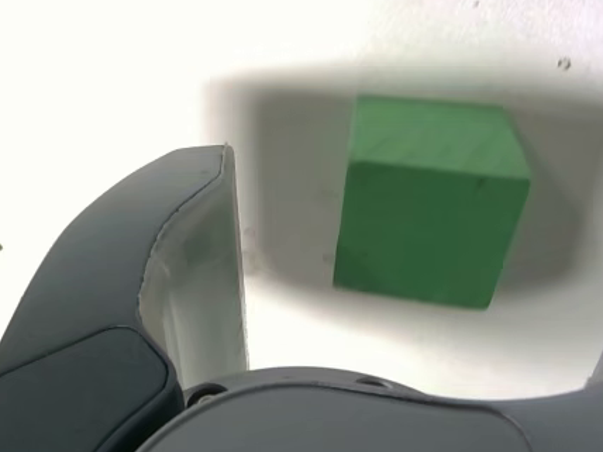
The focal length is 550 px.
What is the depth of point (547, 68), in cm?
14.1
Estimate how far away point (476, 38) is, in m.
0.14
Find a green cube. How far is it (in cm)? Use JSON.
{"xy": [437, 179], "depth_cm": 12.3}
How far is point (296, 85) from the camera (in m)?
0.16
